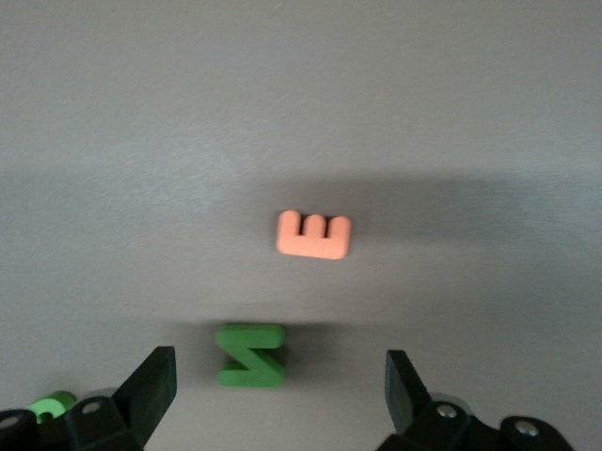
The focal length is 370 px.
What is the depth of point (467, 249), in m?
0.173
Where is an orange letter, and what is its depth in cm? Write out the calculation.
Location: (312, 243)
Edge pixels: (278, 231), (349, 239)
Apparent size = sqrt((349 - 278)^2 + (239 - 231)^2) = 71 px
Real size ≈ 3.3 cm
Distance from the camera = focal length * real size / apparent size = 370 * 3.3 / 71 = 17.2 cm
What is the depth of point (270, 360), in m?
0.179
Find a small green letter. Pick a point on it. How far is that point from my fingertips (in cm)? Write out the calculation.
Where the fingertips would meet: at (281, 367), depth ≈ 16.4 cm
Small green letter: at (256, 368), depth ≈ 17.6 cm
Forward = object depth - fingertip depth = 17.6 - 16.4 = 1.2 cm
Right of the fingertips ≈ -1.3 cm
Down from the fingertips ≈ 0.5 cm
Distance = sqrt(forward^2 + right^2 + down^2) = sqrt(1.2^2 + (-1.3)^2 + 0.5^2) = 1.8 cm
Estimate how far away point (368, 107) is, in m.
0.168
